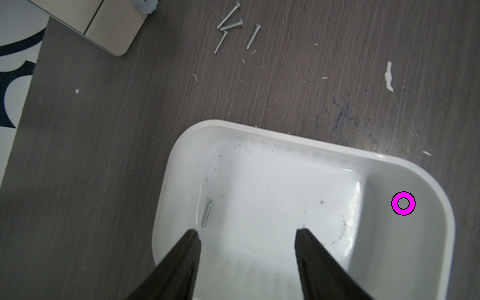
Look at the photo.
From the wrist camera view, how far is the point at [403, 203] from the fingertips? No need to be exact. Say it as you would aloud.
One hundred sixty-six millimetres
